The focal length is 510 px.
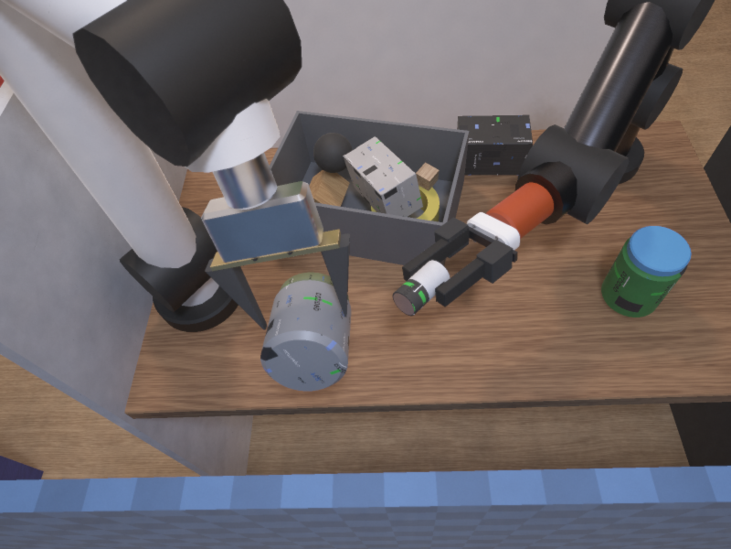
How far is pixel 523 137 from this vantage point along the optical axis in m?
0.875

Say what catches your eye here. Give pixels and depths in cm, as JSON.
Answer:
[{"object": "battery", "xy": [420, 287], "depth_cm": 55.5}, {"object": "jar", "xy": [645, 271], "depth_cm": 67.1}, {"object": "box", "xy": [383, 179], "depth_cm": 77.6}]

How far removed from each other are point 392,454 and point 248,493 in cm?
100.9

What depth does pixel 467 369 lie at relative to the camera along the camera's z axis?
0.740m

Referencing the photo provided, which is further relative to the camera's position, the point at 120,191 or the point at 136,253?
the point at 136,253

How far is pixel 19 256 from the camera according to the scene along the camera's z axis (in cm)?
56.1

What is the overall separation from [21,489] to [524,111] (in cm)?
132.5

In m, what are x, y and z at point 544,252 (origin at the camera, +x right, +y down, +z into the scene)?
(0.291, -0.035, 0.836)

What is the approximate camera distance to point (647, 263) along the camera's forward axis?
2.180 ft

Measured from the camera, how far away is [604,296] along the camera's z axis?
0.771 m

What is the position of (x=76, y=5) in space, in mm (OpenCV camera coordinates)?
(-187, -173, 332)

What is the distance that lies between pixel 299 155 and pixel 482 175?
336 millimetres

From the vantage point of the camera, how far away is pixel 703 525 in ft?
1.274

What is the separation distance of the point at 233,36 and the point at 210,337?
554 mm

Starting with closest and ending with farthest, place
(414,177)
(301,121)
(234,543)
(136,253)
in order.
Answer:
(234,543), (136,253), (414,177), (301,121)

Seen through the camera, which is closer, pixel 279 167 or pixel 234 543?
pixel 234 543

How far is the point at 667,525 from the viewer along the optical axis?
0.388 metres

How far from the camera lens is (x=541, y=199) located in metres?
0.624
